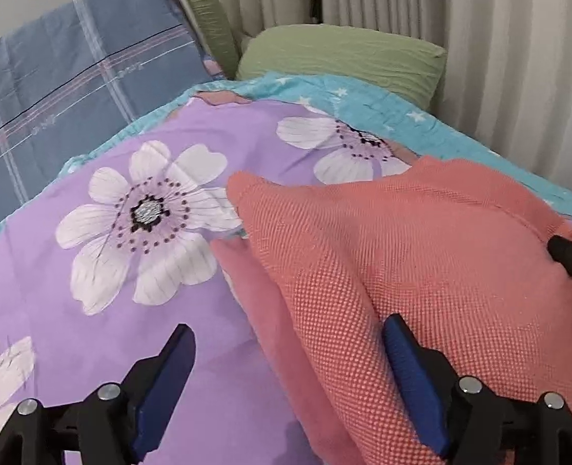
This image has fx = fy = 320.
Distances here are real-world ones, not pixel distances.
what is distance between the spot at (187, 85) and the spot at (524, 312)
Round it. Answer: 80 cm
Can you tell me which is farther away, the spot at (187, 85) or the spot at (268, 415)? Answer: the spot at (187, 85)
Quick one: depth of the spot at (57, 320)? Round it. Answer: 25 cm
